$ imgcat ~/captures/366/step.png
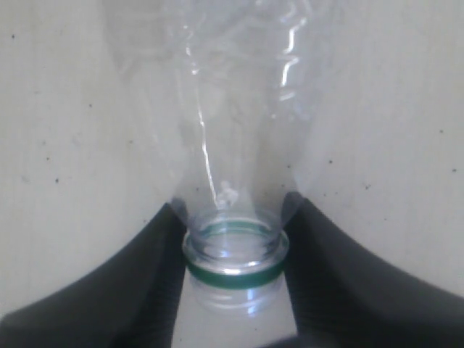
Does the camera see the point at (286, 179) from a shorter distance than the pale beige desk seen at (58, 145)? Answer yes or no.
Yes

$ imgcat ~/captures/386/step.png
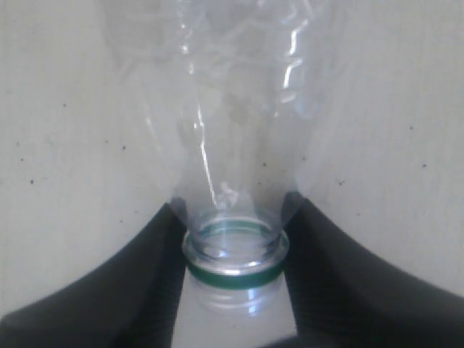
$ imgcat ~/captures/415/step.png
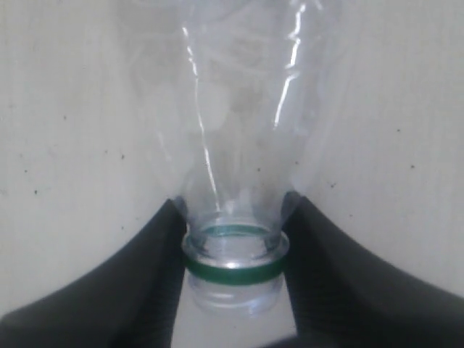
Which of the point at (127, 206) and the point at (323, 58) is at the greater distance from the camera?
point at (127, 206)

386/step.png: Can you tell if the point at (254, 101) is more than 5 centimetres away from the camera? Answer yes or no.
Yes

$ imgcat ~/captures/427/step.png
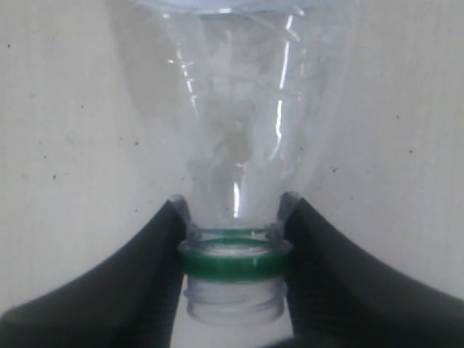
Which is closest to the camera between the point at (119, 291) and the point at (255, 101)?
point at (119, 291)

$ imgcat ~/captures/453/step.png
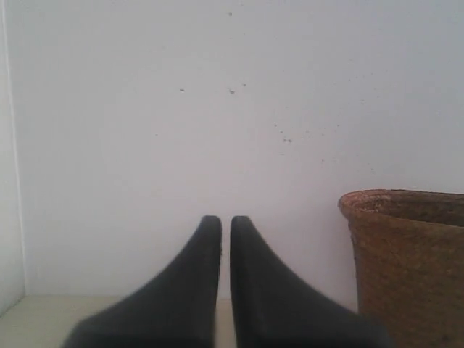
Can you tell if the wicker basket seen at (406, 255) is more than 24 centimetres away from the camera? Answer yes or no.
Yes

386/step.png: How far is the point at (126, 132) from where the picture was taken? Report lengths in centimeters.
12.9

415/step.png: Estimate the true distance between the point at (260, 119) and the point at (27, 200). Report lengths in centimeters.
10.1

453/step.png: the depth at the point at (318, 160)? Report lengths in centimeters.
64.5

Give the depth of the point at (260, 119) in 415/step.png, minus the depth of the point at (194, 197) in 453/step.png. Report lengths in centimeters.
-55.0

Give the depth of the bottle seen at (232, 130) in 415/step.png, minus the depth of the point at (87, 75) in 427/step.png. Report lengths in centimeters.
-2.7

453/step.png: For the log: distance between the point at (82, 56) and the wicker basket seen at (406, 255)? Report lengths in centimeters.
60.0

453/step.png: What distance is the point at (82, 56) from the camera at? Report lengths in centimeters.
64.5

